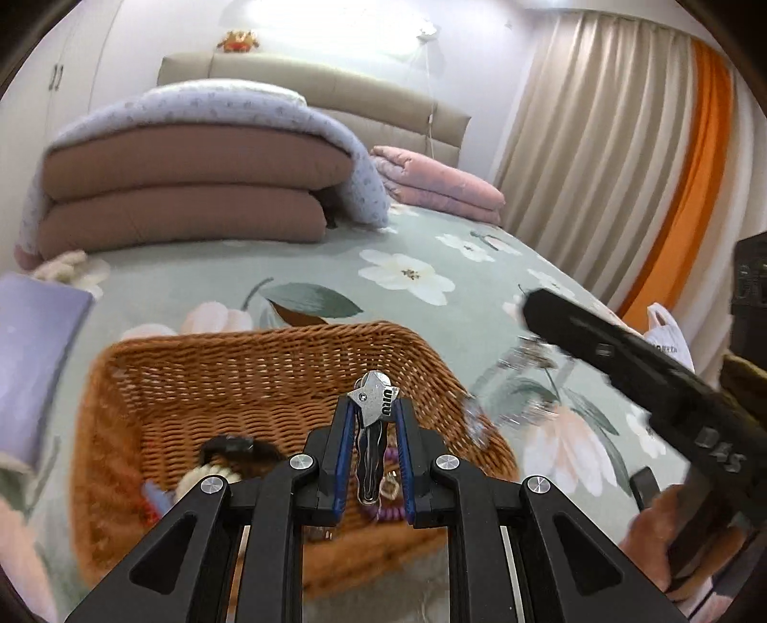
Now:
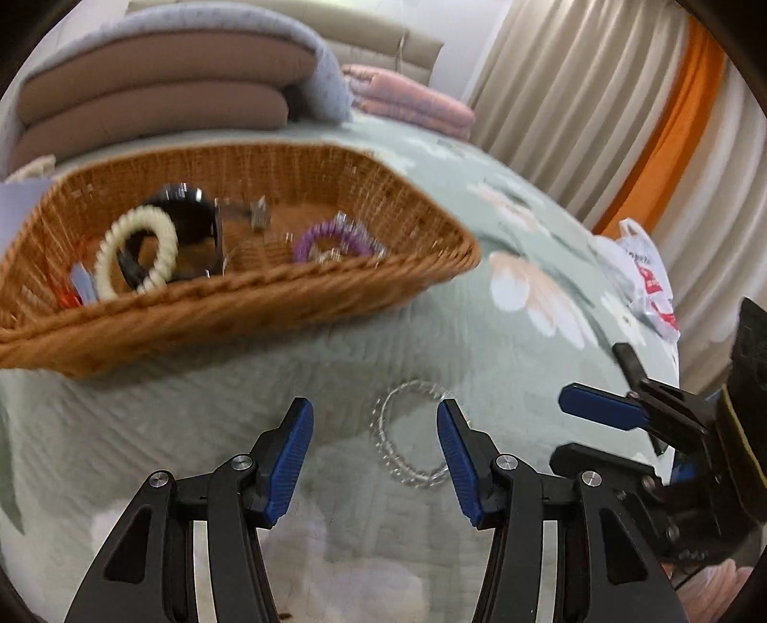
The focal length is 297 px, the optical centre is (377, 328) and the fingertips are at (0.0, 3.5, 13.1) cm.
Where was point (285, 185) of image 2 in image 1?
[336, 372]
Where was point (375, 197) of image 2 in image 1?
[424, 389]
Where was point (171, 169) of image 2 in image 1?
[218, 360]
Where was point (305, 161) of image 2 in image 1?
[355, 347]
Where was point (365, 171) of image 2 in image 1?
[414, 358]
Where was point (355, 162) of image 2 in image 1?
[404, 346]
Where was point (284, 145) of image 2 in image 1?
[335, 332]
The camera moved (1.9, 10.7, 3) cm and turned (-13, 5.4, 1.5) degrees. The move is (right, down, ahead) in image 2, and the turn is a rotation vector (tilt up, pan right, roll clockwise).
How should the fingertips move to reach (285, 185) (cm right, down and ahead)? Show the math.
In image 1: (336, 372)
Lens distortion: too large to triangulate
Estimated depth ≈ 23.2 cm
Right of the camera ≈ -8.1 cm
Down from the camera ≈ -12.6 cm
Offset = (right, down, depth) − fingertips = (-8.1, -12.6, 23.2) − (0.0, 3.5, 13.1) = (-8.1, -16.1, 10.1) cm
Would closing now pinch that exact spot? no
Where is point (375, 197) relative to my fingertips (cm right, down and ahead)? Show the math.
In image 1: (424, 389)
Lens distortion: too large to triangulate
Estimated depth ≈ 23.4 cm
Right of the camera ≈ -0.2 cm
Down from the camera ≈ -11.1 cm
Offset = (right, down, depth) − fingertips = (-0.2, -11.1, 23.4) − (0.0, 3.5, 13.1) = (-0.2, -14.6, 10.3) cm
Would closing now pinch that exact spot? no
